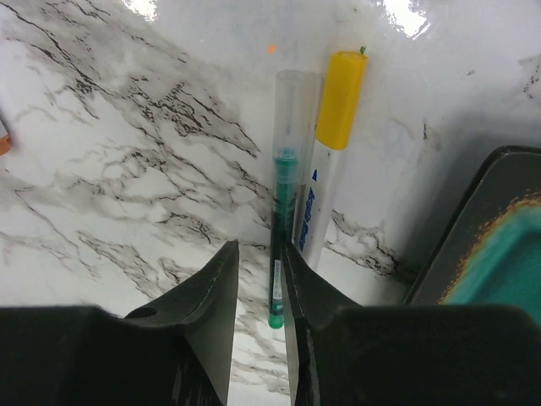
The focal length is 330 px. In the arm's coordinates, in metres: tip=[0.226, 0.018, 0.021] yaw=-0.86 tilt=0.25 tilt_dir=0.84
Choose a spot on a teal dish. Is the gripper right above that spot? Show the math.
Teal dish: at (485, 261)
Spot straight below the gripper: (260, 233)
Offset right in the image ≈ 0.100 m
Offset up in the image ≈ -0.003 m
Image right, in the arm's axes = (cos(yaw), sin(yaw)) = (cos(-0.86), sin(-0.86)) = (0.652, -0.758)
Image up, in the arm's axes = (-sin(yaw), cos(yaw)) = (0.758, 0.652)
Move = offset right × image right + offset up × image up = 0.100 × (0.652, -0.758) + (-0.003) × (0.758, 0.652) = (0.063, -0.078) m
New position = tip + move = (0.226, 0.018) + (0.063, -0.078) = (0.289, -0.060) m
Distance to move = √(0.063² + (-0.078)²) = 0.100 m
Lined up (within 0.02 m)? 0.100 ≥ 0.02, so no
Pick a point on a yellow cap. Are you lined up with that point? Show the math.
Yellow cap: at (347, 65)
Spot straight below the gripper: (260, 233)
Offset right in the image ≈ 0.030 m
Offset up in the image ≈ 0.077 m
Image right, in the arm's axes = (cos(yaw), sin(yaw)) = (cos(-0.86), sin(-0.86)) = (0.652, -0.758)
Image up, in the arm's axes = (-sin(yaw), cos(yaw)) = (0.758, 0.652)
Move = offset right × image right + offset up × image up = 0.030 × (0.652, -0.758) + 0.077 × (0.758, 0.652) = (0.078, 0.027) m
New position = tip + move = (0.226, 0.018) + (0.078, 0.027) = (0.304, 0.045) m
Distance to move = √(0.078² + 0.027²) = 0.083 m
Lined up (within 0.02 m)? 0.083 ≥ 0.02, so no
